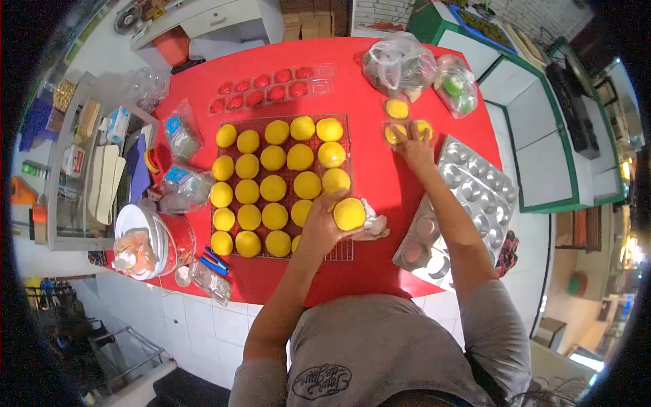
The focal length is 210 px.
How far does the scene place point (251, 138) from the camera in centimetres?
54.7

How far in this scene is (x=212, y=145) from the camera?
1.812ft

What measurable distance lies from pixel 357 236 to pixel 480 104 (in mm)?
683

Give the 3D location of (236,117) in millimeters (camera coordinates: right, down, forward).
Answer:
(-294, -255, 568)

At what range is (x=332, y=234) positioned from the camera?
418 mm

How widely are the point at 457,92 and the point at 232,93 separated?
741 mm

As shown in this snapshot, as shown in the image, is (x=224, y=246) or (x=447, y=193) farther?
(x=224, y=246)

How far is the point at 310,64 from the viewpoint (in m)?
0.60

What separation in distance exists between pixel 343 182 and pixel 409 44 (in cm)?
46.8

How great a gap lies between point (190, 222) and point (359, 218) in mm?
482

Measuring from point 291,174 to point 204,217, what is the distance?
286 millimetres

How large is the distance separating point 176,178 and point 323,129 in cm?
43.6

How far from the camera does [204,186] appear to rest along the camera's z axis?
1.648ft

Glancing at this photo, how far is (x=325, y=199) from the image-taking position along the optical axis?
411 mm

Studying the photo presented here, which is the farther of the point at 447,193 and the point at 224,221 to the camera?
the point at 224,221

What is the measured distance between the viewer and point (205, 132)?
0.57 metres

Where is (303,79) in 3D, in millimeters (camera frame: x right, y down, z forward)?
(-89, -378, 581)

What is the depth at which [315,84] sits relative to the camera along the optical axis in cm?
57.7

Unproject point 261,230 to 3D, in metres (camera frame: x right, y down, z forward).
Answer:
(-0.188, 0.083, 0.543)

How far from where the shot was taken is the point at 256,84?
23.02 inches

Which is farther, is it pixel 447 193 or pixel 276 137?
pixel 276 137
